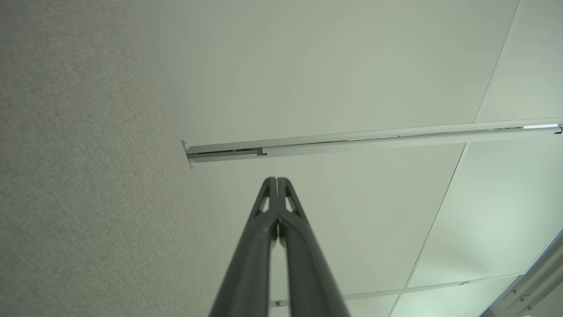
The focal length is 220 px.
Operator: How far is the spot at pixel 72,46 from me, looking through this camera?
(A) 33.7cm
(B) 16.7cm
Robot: (B) 16.7cm
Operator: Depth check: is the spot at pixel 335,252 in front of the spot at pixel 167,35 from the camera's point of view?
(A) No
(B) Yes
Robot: (A) No
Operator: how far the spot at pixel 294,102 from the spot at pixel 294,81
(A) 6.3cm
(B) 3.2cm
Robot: (A) 6.3cm
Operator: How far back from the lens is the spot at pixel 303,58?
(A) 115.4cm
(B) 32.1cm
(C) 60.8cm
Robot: (C) 60.8cm
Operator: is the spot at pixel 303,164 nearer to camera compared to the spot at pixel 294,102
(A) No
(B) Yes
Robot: (A) No
